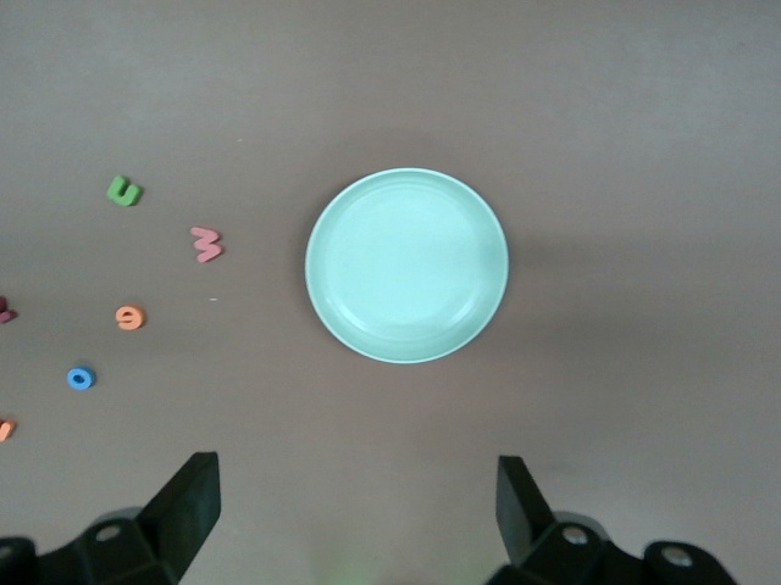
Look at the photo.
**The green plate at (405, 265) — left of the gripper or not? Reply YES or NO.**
NO.

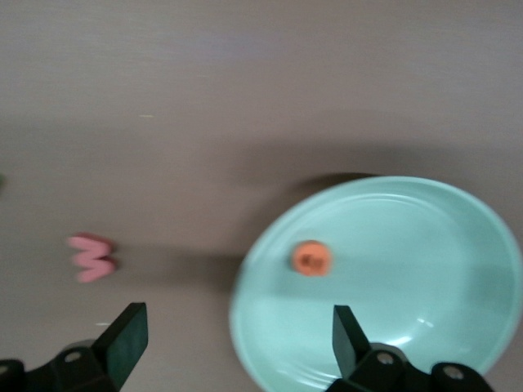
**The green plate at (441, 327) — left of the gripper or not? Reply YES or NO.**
NO.

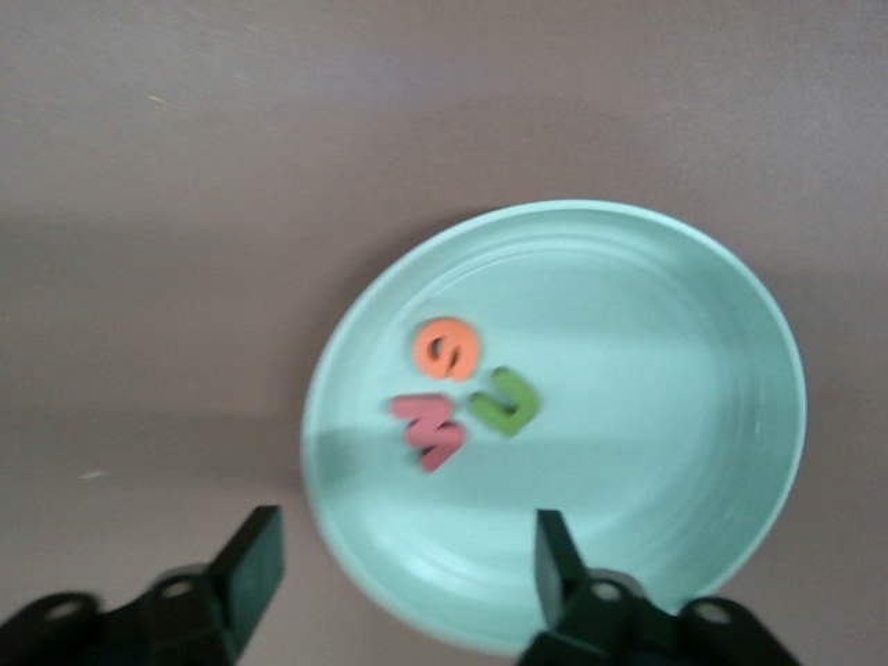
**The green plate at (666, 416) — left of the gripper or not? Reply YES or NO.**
NO.

